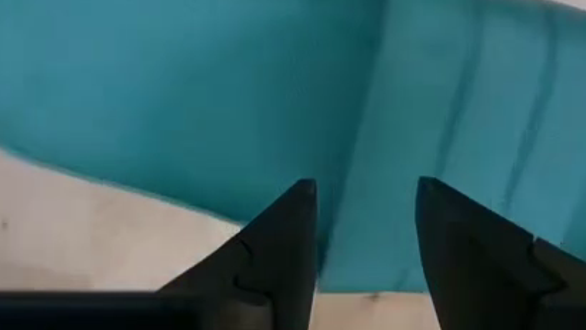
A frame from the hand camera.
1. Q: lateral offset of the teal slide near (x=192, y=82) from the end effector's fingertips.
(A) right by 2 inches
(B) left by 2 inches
(B)
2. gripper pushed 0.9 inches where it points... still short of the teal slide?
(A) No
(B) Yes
(B)
